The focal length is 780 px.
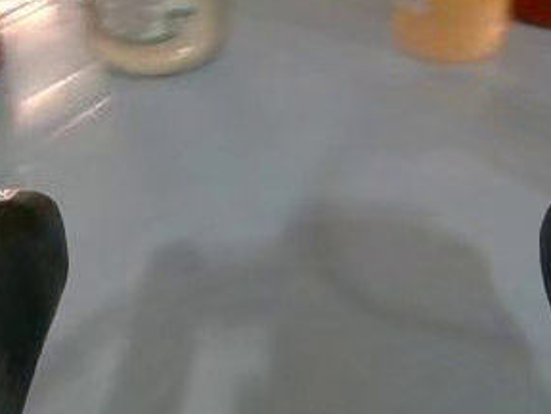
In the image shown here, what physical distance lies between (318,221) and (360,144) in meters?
0.053

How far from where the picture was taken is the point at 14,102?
0.340m

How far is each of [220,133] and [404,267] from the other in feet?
0.347

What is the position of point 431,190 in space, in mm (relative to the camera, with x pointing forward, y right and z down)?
(278, 55, -6)

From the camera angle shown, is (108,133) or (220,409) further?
(108,133)

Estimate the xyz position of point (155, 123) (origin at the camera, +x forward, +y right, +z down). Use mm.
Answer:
(321, -50, -35)

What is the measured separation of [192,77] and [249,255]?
0.130 meters

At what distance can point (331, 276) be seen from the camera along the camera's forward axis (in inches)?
9.53

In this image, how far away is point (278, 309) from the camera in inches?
9.08

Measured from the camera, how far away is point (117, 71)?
36.1 centimetres

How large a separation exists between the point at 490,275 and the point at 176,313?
0.097 meters

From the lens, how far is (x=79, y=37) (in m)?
0.392

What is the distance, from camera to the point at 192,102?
0.336 meters

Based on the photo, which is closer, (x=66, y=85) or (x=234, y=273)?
(x=234, y=273)

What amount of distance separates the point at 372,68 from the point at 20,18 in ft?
0.643

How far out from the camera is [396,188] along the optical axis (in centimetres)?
28.0

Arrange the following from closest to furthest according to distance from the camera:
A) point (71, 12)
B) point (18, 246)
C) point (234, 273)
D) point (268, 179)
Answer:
point (18, 246) → point (234, 273) → point (268, 179) → point (71, 12)

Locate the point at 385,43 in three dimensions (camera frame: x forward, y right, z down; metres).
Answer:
(0.379, 0.053, -0.080)

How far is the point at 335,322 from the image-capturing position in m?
0.226

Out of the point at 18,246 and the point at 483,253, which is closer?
the point at 18,246

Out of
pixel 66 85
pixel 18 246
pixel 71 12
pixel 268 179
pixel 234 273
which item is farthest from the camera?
pixel 71 12

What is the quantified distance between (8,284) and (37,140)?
0.802ft

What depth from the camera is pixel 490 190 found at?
0.278m
